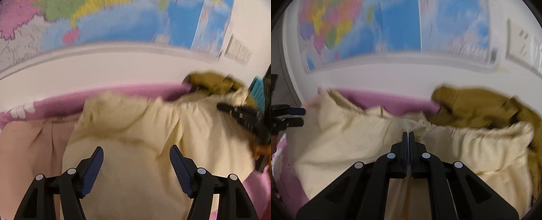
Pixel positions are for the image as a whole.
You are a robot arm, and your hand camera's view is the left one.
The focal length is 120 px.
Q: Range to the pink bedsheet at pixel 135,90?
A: around 29.4 centimeters
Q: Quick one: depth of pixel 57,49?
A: around 16.5 centimeters
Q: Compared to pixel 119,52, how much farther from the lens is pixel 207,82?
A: around 8.5 centimeters
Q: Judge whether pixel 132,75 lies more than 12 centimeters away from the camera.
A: yes
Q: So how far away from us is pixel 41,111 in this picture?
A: around 22.3 centimeters
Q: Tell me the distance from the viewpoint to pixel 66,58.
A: around 18.6 centimeters
